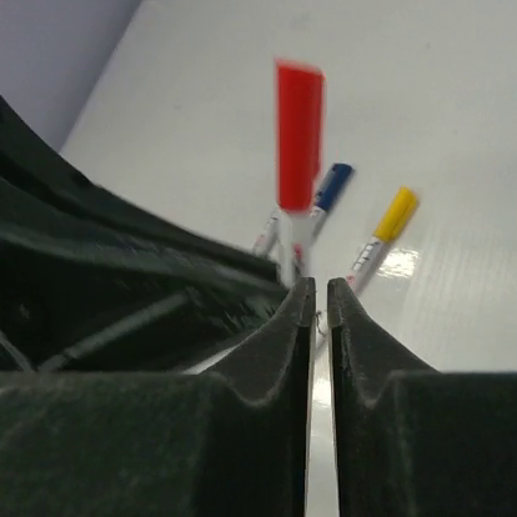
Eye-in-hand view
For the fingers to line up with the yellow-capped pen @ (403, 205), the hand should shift 6 cm to the right.
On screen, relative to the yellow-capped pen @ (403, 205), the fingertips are lower.
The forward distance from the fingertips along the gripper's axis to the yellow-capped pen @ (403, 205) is 15 cm.
